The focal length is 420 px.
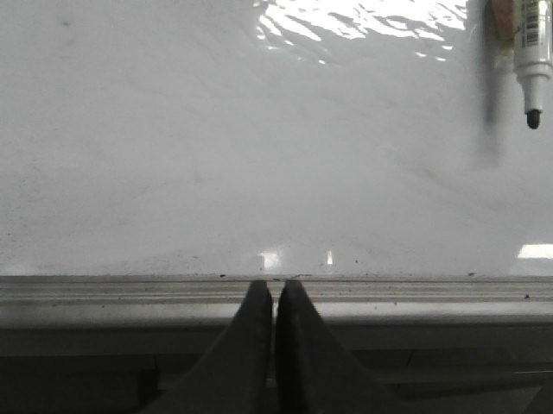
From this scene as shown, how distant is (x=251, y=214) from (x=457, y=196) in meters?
0.096

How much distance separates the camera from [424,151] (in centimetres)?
19.8

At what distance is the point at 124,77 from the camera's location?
0.617ft

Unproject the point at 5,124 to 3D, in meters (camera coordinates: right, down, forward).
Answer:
(-0.115, -0.028, 0.182)

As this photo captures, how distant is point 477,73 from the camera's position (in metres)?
0.204

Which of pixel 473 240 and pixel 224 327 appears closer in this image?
pixel 224 327

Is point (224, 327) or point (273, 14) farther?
point (273, 14)

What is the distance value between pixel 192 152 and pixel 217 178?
0.016 metres

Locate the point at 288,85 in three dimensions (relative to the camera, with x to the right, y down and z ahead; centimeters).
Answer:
(0.5, -4.8, 19.5)

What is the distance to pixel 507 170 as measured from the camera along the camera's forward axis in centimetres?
20.1

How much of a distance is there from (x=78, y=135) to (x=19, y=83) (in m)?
0.033

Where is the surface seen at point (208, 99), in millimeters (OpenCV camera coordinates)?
(-31, -40, 191)

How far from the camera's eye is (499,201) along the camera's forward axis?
200mm

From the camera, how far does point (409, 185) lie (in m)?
0.197

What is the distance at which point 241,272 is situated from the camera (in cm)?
18.5

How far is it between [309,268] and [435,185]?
0.070 m

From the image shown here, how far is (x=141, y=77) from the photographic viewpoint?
18.9 cm

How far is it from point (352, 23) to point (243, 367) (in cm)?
17.2

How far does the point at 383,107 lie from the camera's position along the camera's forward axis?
0.198 metres

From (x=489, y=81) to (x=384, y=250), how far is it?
95 millimetres
